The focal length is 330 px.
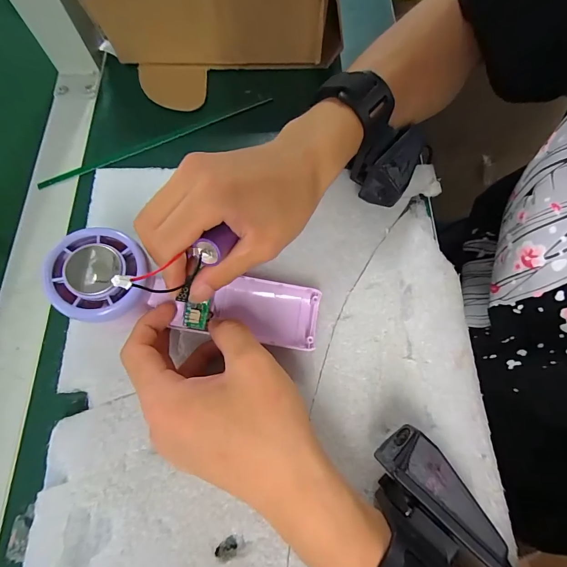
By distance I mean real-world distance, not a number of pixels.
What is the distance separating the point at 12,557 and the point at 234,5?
422 mm

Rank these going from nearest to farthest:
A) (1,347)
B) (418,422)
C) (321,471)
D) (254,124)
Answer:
(321,471) < (418,422) < (1,347) < (254,124)

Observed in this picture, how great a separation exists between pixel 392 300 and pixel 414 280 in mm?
23

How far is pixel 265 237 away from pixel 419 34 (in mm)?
201

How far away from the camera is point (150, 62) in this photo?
0.33m

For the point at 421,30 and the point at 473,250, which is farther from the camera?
the point at 473,250

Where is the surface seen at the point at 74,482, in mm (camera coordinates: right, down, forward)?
(-128, 122, 204)

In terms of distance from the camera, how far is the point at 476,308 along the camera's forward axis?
29.5 centimetres

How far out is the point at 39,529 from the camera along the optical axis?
19.6 cm

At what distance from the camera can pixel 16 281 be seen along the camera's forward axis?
0.26 metres

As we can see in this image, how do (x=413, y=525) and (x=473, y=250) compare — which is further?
(x=473, y=250)

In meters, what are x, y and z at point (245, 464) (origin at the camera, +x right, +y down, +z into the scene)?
(-0.017, 0.081, 0.150)

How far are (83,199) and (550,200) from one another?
351 millimetres

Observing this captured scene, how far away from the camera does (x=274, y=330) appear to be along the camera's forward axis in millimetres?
234

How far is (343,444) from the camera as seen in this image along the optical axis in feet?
0.69

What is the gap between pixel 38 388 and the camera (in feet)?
0.77

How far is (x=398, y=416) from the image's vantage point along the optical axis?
21.7cm

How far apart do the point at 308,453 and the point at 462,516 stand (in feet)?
0.30

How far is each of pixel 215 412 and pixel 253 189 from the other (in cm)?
11.4

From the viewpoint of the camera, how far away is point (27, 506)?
0.21m

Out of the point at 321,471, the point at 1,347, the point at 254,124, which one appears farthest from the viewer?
the point at 254,124

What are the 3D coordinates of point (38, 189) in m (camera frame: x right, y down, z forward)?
(-0.210, -0.081, 0.286)

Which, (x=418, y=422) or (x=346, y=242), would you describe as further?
(x=346, y=242)
